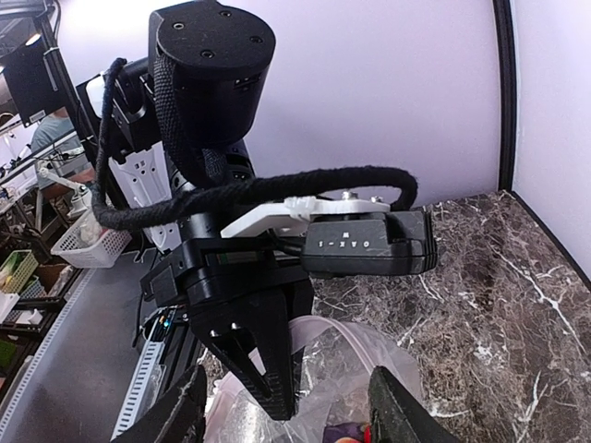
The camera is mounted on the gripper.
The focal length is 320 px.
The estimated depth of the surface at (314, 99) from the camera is 24.8 inches.
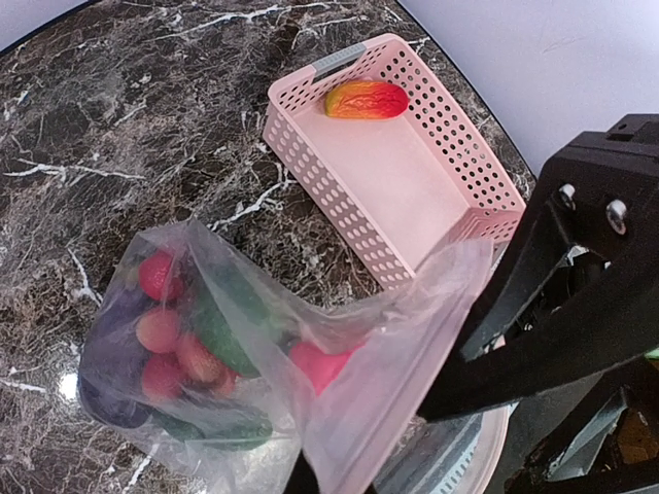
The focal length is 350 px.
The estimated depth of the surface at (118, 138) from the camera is 12.7 inches.
